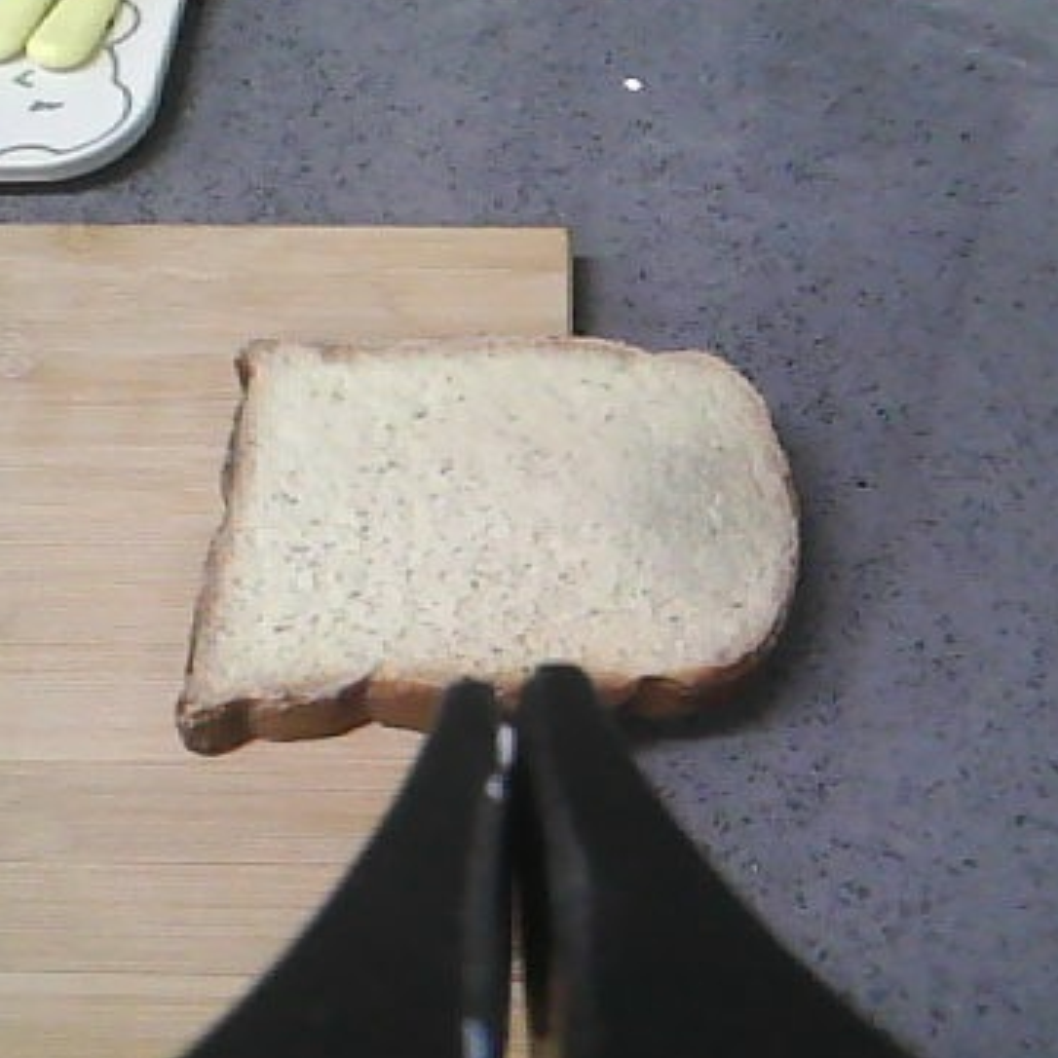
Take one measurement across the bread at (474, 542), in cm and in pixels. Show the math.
Real size ≈ 13.7 cm
Endpoints: (211, 548), (798, 536)
Size in the image = √((798 − 211)² + (548 − 536)²) = 587 px
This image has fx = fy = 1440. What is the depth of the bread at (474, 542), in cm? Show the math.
Distance = focal length × real size ÷ size in the image = 1440 × 13.7 ÷ 587 = 33.6 cm
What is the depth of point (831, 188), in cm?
46.0
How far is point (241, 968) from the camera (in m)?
0.288
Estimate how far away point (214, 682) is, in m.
0.312
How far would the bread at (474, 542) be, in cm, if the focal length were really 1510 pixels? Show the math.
Distance = focal length × real size ÷ size in the image = 1510 × 13.7 ÷ 587 = 35.2 cm
